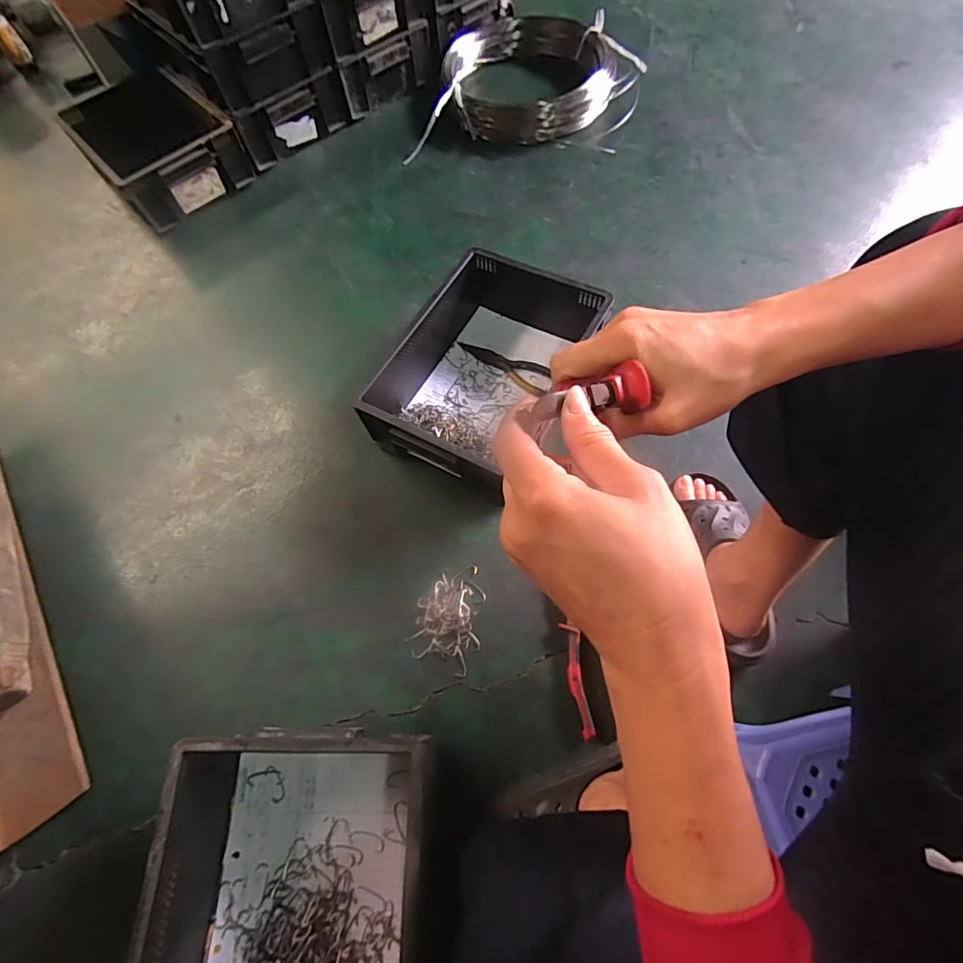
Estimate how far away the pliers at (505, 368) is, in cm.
79.7
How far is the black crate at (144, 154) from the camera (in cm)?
102.8
